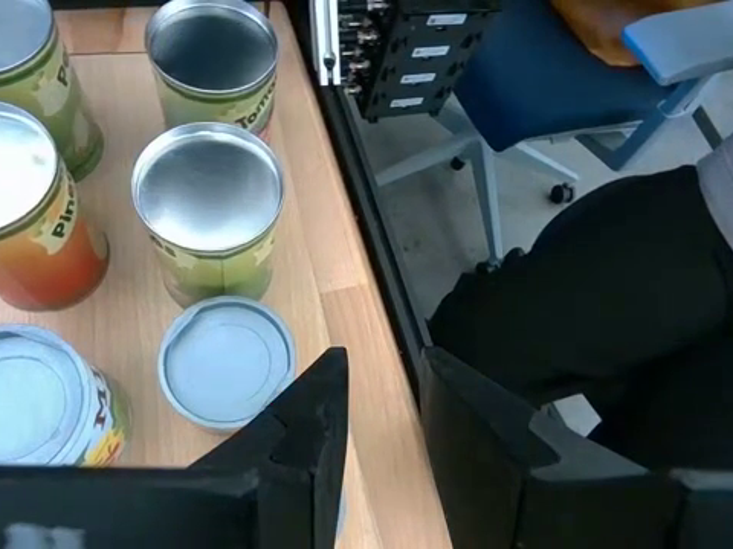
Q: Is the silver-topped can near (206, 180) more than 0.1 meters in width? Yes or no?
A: no
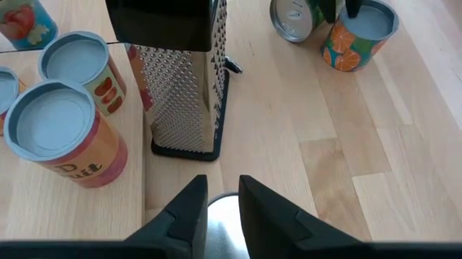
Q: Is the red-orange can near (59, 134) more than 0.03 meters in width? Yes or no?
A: yes
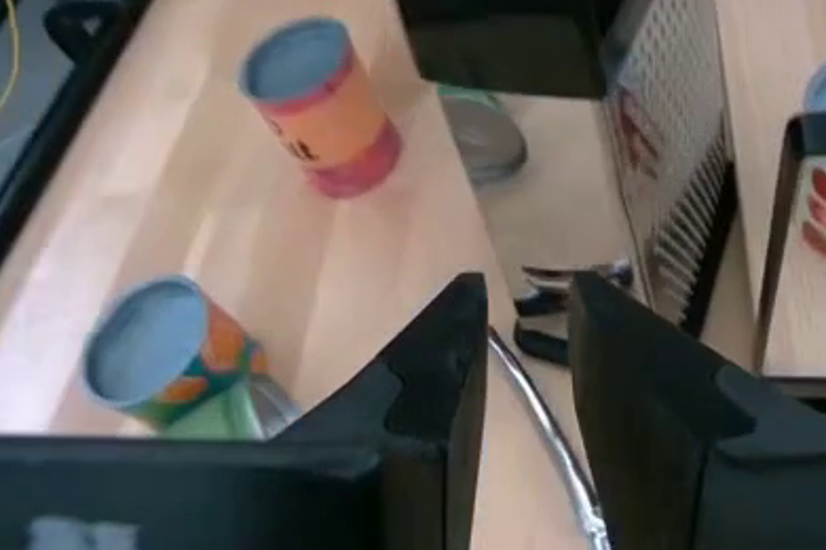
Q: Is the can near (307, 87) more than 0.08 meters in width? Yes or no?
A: no
